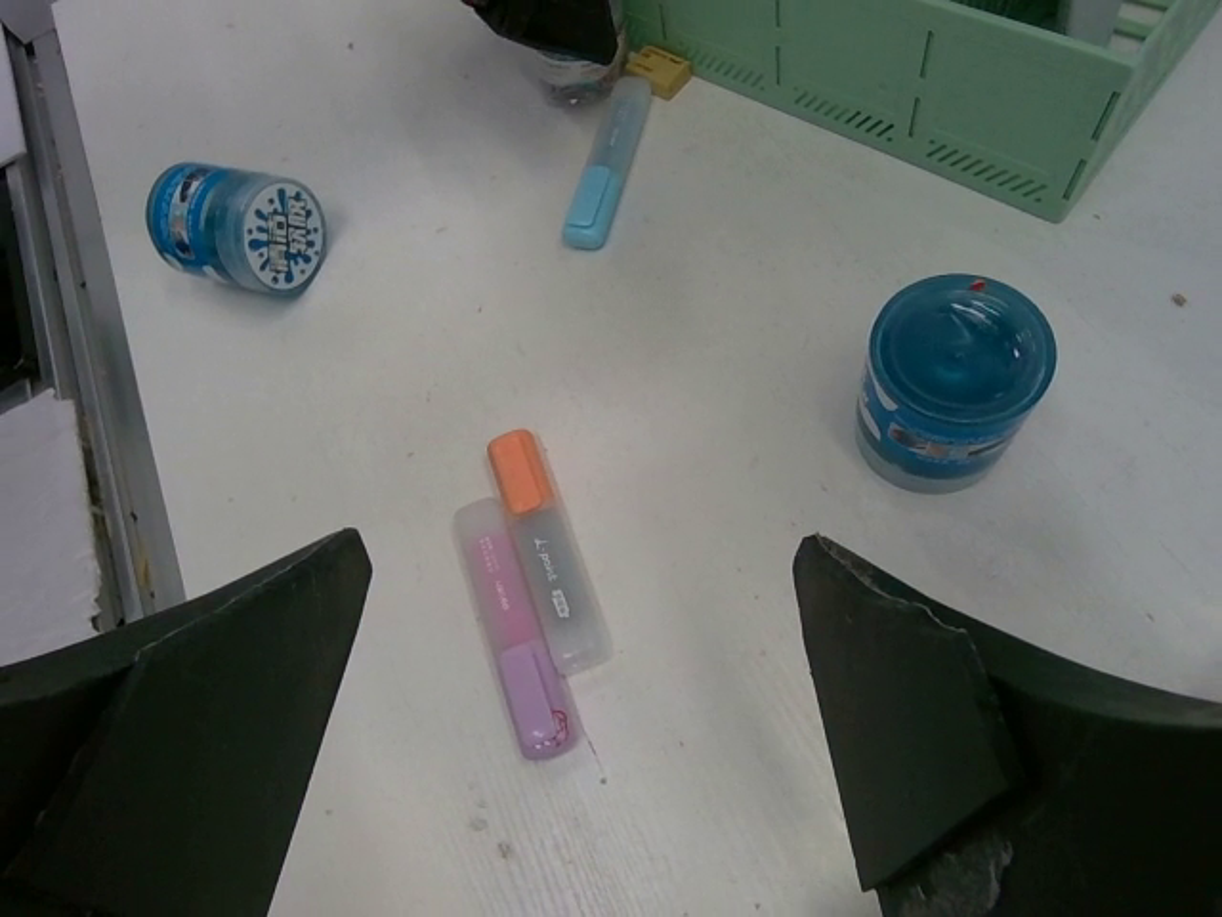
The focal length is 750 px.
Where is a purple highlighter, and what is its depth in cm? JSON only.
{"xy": [541, 707], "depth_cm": 30.3}
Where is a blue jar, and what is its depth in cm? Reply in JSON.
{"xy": [961, 362], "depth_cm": 26.9}
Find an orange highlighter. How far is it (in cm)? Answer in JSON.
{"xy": [558, 581], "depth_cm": 32.7}
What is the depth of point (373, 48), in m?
0.519
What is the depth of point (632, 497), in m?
0.349
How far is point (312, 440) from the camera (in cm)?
39.9
